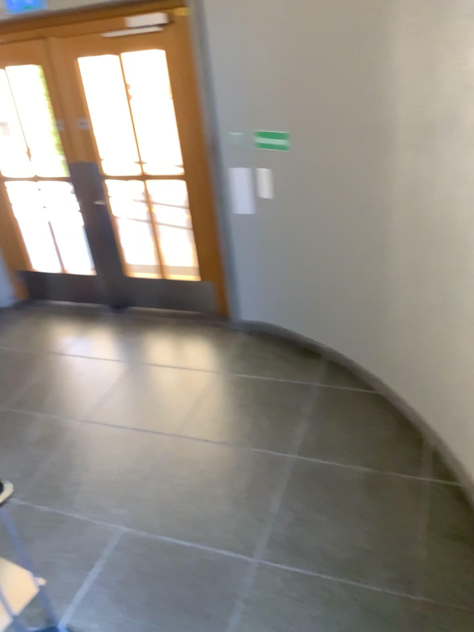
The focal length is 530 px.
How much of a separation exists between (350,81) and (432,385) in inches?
65.1

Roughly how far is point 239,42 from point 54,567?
3104 millimetres

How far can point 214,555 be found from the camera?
2.51 m

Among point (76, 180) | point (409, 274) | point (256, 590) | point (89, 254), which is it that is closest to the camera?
point (256, 590)

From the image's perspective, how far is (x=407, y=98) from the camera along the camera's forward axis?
8.05ft

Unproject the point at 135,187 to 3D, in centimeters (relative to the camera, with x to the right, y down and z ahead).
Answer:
(-81, -98, 426)

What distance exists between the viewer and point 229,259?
161 inches

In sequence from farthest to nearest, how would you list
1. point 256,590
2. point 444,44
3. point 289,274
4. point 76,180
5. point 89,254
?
1. point 89,254
2. point 76,180
3. point 289,274
4. point 256,590
5. point 444,44

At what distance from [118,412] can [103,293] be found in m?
1.64

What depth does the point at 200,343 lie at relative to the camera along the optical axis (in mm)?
4195

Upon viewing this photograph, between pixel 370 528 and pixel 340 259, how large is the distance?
5.22 ft

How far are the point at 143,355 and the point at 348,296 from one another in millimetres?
1662

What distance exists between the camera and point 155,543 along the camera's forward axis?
8.55 feet

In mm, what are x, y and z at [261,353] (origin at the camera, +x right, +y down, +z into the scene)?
(194, 331, 3990)

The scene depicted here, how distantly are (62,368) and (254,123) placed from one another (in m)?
2.30

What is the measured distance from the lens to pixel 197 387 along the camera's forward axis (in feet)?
12.1

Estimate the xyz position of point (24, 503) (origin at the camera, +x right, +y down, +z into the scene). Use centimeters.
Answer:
(-116, 107, 292)

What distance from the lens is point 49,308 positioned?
196 inches

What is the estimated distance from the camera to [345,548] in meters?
2.47

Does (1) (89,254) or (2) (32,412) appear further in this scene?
(1) (89,254)

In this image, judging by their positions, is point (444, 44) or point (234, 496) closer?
point (444, 44)

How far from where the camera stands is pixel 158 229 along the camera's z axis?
4.37m
